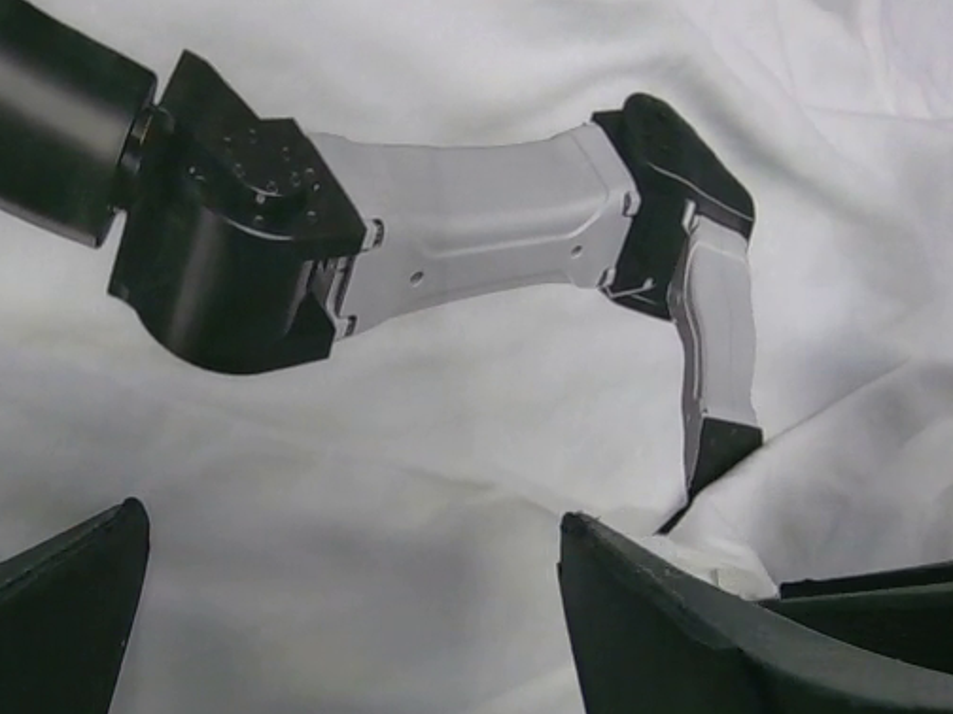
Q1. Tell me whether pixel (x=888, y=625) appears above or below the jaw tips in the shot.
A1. below

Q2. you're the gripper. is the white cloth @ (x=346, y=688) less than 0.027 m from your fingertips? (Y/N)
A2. N

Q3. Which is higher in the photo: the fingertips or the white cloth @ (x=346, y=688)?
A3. the fingertips

